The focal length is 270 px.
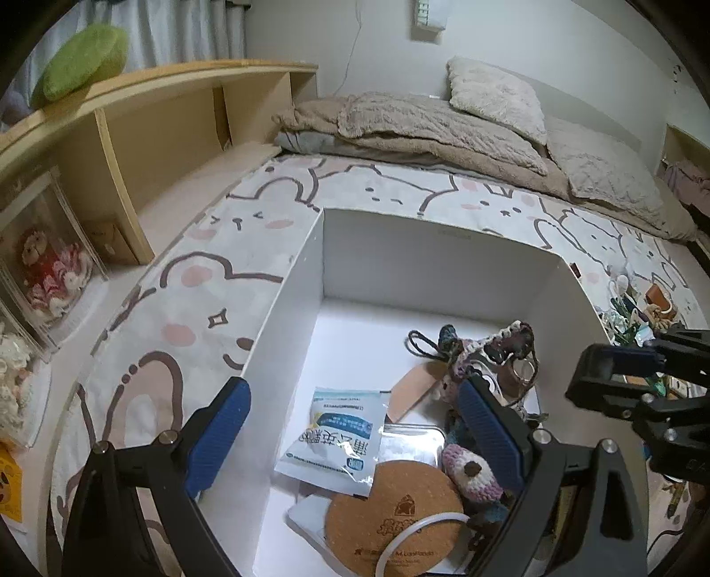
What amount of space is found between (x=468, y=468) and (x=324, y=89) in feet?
4.26

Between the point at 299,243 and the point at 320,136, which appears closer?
the point at 299,243

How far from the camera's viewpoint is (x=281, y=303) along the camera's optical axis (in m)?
0.17

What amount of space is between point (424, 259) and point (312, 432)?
7.53 inches

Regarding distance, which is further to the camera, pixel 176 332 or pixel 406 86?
pixel 406 86

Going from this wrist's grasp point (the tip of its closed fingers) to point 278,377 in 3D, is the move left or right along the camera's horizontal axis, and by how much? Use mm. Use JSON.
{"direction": "left", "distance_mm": 50}

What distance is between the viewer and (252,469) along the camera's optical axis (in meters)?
0.14

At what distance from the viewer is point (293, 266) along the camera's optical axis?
0.18m

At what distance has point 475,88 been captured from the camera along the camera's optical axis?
2.079 ft

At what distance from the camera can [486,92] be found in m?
0.63

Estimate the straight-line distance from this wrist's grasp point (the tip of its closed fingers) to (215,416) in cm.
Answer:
7.0

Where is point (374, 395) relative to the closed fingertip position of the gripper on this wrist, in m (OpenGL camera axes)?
(0.018, -0.041, -0.087)

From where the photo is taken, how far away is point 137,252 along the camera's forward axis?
0.989ft

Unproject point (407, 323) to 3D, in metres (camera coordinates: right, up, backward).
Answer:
(0.061, -0.021, -0.300)

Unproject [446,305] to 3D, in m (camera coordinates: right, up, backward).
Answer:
(0.108, -0.001, -0.301)

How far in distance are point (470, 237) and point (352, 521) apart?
256 millimetres

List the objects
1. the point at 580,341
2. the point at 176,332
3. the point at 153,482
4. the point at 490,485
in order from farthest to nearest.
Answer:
1. the point at 176,332
2. the point at 580,341
3. the point at 490,485
4. the point at 153,482

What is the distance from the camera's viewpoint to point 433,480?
15.4 centimetres

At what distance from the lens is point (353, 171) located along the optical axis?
2.001 ft

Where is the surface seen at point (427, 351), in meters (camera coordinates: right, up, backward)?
(0.078, -0.048, -0.273)

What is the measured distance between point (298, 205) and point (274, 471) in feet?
1.46

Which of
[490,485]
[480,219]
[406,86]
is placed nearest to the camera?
[490,485]

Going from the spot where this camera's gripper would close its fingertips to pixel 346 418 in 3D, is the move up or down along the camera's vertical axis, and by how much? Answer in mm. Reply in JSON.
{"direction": "down", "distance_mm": 50}

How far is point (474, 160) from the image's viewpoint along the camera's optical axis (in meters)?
0.65

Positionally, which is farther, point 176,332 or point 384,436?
point 176,332

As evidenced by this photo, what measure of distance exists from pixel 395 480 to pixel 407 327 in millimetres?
173

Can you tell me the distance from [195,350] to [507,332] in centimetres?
32.1
